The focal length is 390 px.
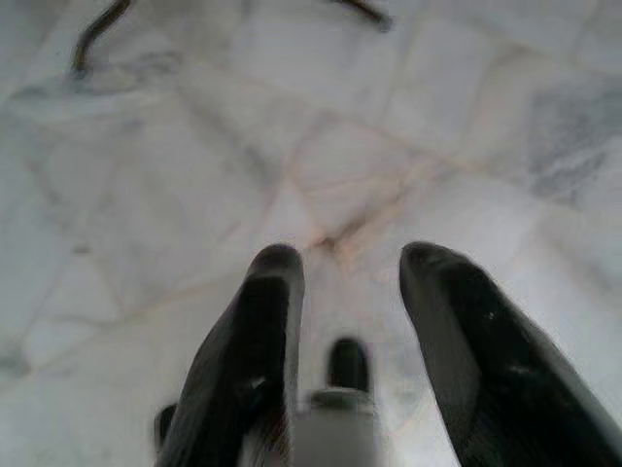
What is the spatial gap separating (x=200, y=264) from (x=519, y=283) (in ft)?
1.765

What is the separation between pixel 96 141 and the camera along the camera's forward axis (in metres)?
0.824

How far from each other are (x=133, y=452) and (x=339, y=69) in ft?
2.569

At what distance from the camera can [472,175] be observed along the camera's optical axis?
2.205ft

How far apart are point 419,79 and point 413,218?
0.290 meters

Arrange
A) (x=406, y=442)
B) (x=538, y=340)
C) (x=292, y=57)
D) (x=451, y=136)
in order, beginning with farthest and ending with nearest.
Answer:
(x=292, y=57)
(x=451, y=136)
(x=406, y=442)
(x=538, y=340)

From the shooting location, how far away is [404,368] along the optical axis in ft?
2.011

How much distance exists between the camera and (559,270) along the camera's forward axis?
2.038 ft

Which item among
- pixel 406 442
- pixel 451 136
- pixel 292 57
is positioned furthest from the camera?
pixel 292 57

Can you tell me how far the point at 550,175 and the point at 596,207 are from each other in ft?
0.278

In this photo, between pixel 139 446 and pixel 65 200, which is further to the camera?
pixel 65 200

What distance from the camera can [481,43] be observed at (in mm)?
784

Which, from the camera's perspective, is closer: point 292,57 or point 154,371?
point 154,371

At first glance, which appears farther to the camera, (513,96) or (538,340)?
(513,96)

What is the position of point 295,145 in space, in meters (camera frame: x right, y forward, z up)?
(-0.030, 0.746, 0.164)

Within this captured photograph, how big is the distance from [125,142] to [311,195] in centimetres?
42.1

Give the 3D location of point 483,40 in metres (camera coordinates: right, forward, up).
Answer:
(0.346, 0.787, 0.386)

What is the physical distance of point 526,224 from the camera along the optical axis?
2.105ft

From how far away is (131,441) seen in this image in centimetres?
64.6

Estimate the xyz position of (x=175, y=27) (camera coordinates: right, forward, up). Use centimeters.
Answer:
(-29.6, 84.7, 44.3)

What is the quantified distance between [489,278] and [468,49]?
33.32 inches

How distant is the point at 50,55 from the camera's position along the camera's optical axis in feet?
2.853

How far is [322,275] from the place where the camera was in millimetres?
664
